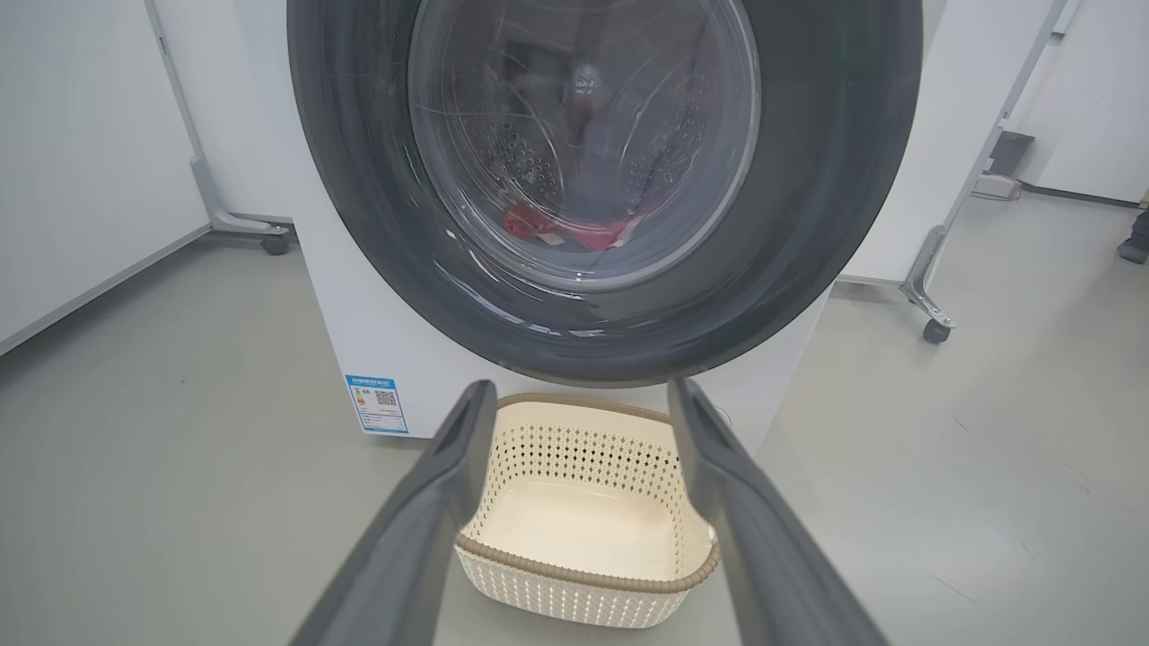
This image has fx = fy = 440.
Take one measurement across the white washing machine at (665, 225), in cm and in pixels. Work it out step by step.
True span: about 53.1 cm
Opposite edges: (295, 225), (869, 225)
Span in the image = 869 - 295 = 574 px
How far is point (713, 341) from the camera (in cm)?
40.3
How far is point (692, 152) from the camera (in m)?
0.423
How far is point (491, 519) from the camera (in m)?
0.553
